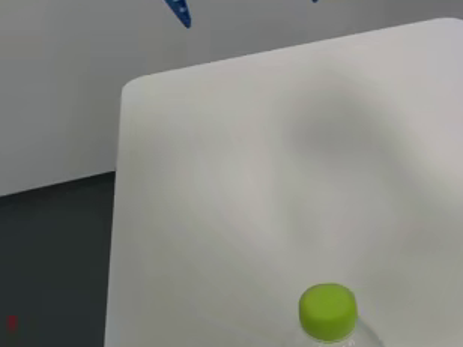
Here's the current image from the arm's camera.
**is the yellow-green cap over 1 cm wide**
Yes.

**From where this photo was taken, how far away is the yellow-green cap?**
Approximately 30.9 cm.

